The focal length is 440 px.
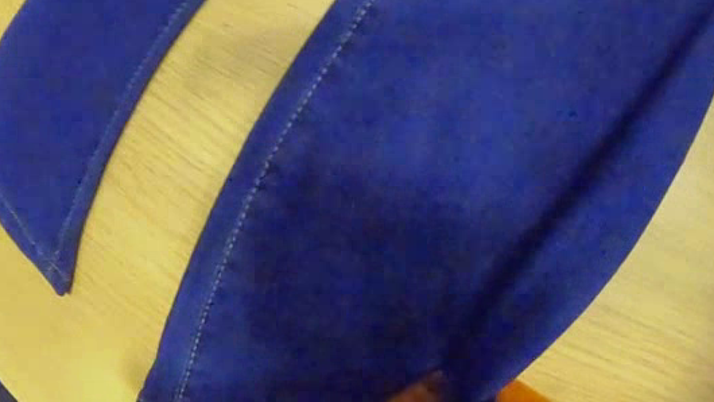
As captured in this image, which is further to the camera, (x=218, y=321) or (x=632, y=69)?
(x=218, y=321)

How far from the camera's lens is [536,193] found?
0.434ft

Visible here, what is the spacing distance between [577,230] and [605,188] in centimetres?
1.9

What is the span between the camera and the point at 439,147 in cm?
13.8

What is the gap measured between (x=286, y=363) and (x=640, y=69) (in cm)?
18.1

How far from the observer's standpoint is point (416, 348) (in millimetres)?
143

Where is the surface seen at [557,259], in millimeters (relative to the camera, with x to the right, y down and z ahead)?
(63, 22, 126)

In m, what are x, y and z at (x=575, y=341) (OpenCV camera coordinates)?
(0.076, 0.060, 0.135)

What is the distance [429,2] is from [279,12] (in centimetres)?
6.0

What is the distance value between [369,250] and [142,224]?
10.8 cm

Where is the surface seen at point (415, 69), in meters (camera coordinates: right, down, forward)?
(0.019, -0.051, 0.141)

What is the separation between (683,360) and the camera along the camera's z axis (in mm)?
123

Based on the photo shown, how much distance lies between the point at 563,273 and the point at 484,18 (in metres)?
0.104

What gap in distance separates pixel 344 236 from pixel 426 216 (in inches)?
1.17

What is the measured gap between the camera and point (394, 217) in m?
0.143

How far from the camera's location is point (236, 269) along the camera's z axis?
0.162 m

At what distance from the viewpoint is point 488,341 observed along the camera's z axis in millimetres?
131

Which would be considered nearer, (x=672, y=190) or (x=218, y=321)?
(x=672, y=190)

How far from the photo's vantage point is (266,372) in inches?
6.22

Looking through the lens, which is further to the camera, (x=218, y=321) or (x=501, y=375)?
(x=218, y=321)

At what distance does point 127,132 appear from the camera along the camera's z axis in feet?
0.595
